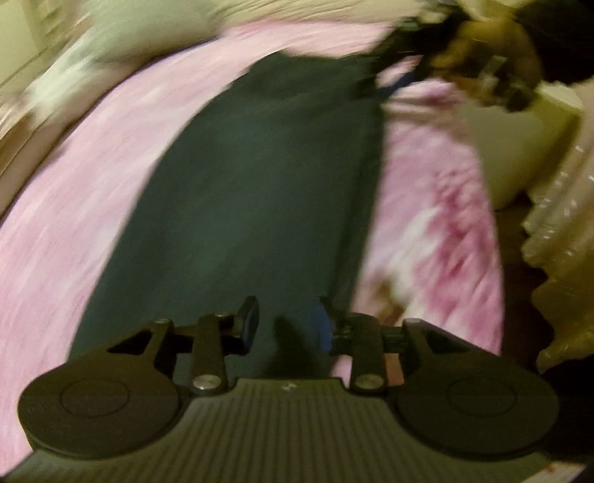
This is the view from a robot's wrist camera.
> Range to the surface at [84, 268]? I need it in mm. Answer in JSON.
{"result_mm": 247}
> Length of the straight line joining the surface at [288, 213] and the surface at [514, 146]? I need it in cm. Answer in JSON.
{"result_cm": 83.2}
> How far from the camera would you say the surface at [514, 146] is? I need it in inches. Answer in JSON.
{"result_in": 24.2}
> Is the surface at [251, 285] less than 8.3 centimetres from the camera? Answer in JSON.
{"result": false}
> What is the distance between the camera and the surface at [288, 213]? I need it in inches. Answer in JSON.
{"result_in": 9.3}
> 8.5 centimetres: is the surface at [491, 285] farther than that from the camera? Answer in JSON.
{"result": true}
